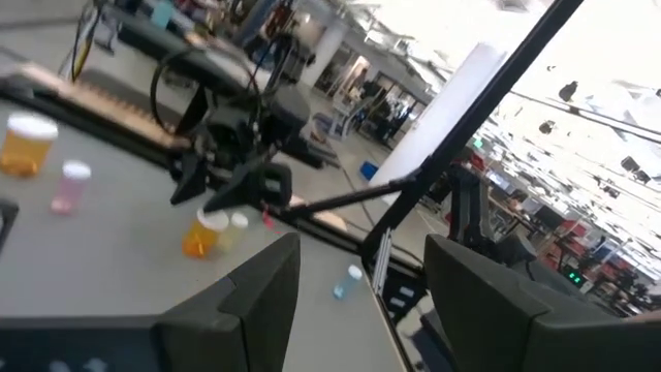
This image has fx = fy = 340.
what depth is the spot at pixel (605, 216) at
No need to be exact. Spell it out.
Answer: Thirteen feet
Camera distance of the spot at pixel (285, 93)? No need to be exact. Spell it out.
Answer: Two feet
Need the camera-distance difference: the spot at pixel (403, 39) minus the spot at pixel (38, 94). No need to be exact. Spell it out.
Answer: Twelve feet
